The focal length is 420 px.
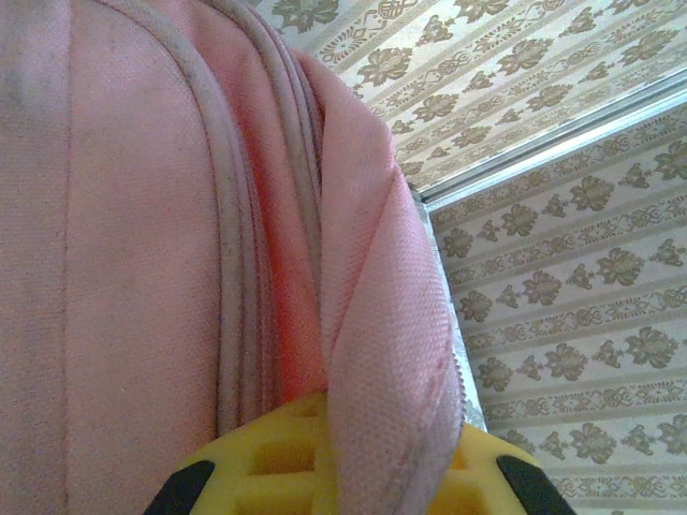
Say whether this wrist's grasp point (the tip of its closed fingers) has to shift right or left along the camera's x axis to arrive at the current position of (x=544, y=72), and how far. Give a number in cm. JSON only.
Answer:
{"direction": "right", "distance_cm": 28.5}

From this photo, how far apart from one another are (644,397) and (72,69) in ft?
2.80

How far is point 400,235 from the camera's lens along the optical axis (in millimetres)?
75

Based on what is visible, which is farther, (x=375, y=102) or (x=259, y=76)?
(x=375, y=102)

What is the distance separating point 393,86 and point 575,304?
515 millimetres

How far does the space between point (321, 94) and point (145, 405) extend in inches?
3.31

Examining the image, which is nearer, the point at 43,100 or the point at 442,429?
the point at 442,429

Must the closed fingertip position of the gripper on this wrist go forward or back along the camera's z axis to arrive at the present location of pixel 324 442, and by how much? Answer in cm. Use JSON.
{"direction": "back", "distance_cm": 2.4}

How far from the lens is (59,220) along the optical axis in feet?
0.32

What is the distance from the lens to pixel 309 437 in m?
0.07

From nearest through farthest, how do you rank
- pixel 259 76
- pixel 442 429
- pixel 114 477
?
pixel 442 429
pixel 114 477
pixel 259 76

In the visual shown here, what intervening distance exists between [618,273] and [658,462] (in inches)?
12.19

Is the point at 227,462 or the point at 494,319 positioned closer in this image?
the point at 227,462

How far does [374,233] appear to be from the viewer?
3.05 inches

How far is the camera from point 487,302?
33.82 inches

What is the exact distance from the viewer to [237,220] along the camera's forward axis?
0.10 m

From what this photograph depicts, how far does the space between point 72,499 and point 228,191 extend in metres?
0.08

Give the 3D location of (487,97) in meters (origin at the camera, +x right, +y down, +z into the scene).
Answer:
(0.214, -0.245, 0.631)

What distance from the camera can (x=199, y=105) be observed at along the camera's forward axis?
0.367 feet

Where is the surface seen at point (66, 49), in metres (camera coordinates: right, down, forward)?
(-0.076, -0.056, 0.112)

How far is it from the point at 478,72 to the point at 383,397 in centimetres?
60.3

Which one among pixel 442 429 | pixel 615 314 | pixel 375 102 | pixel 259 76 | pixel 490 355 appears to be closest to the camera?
pixel 442 429

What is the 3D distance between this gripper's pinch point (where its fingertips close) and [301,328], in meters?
0.02

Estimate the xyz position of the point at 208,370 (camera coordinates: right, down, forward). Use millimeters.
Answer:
(-32, 26, 95)

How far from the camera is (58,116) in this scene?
10.6cm

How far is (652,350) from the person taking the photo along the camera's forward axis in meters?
0.68

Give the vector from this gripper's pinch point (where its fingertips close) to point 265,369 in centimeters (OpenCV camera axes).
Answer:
(-2.1, -0.8, 0.3)
